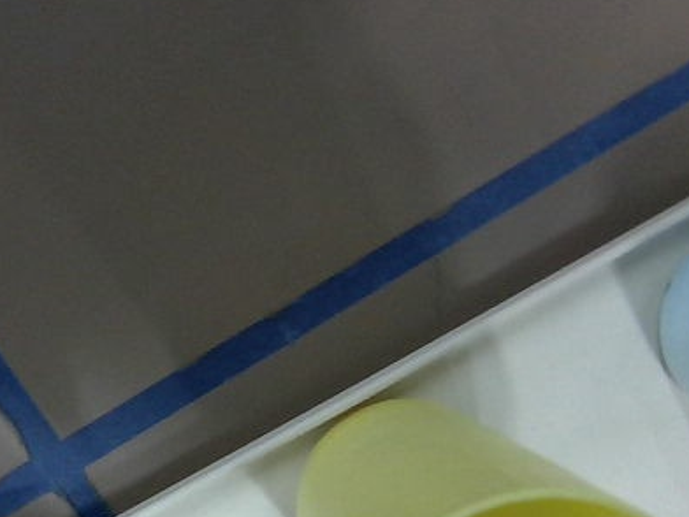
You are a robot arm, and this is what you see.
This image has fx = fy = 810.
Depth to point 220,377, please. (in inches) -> 8.5 in
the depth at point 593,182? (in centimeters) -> 23.3 cm
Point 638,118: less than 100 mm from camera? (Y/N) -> N
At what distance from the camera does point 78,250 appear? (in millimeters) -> 203 mm
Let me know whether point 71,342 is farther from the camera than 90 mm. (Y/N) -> Y
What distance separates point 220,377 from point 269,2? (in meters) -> 0.097 m
